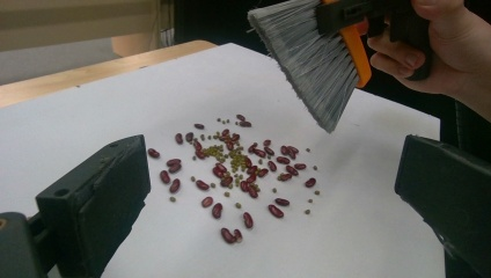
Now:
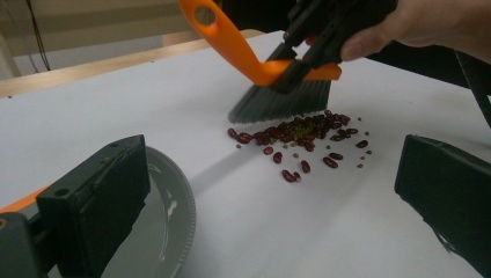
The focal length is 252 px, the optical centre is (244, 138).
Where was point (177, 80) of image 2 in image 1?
[106, 111]
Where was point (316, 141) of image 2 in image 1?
[262, 184]
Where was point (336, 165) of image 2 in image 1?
[282, 213]
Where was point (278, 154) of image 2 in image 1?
[218, 206]
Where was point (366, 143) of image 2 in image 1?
[314, 181]
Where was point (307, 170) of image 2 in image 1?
[250, 226]
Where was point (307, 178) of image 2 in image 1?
[249, 237]
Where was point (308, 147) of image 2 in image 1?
[253, 193]
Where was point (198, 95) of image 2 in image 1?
[130, 131]
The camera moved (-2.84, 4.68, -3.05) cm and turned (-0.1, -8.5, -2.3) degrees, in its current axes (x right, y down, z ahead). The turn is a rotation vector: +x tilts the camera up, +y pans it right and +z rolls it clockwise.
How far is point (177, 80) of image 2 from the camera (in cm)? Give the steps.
Same point in image 1: (106, 111)
Lens distortion: small
Corrected for the turn = (106, 111) rotated by (0.1, 8.5, 2.3) degrees = (152, 108)
Disparity in y = 108 - 80 = 28 px
Pixels from centre = 108 - 138 = -30 px
Depth = (focal length × move down - pixels from centre × move ahead) / disparity = (252 × 4.68 - (-30) × (-3.05)) / 28 = (1179.36 - 91.5) / 28 = 1087.86 / 28 = 38.9 cm
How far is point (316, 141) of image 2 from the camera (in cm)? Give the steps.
Same point in image 1: (262, 184)
Lens distortion: small
Corrected for the turn = (262, 184) rotated by (0.1, 8.5, 2.3) degrees = (298, 186)
Disparity in y = 186 - 141 = 45 px
Pixels from centre = 186 - 138 = 48 px
Depth = (focal length × move down - pixels from centre × move ahead) / disparity = (252 × 4.68 - 48 × (-3.05)) / 45 = (1179.36 - (-146.4)) / 45 = 1325.76 / 45 = 29.5 cm
